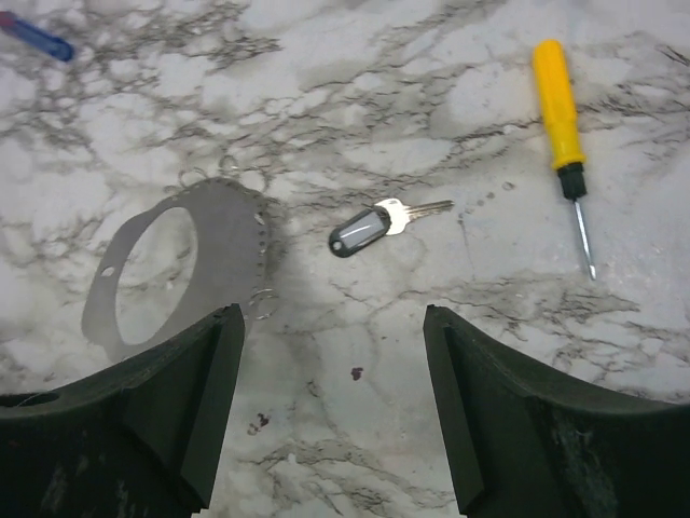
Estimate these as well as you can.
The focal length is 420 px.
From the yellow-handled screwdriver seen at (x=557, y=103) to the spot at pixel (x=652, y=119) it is 0.055 m.
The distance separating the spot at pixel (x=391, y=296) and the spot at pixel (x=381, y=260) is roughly 0.025 m.
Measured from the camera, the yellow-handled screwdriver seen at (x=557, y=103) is 0.245 m away.
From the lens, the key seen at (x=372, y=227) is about 0.287 m away.
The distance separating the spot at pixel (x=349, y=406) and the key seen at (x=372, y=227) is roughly 0.121 m.
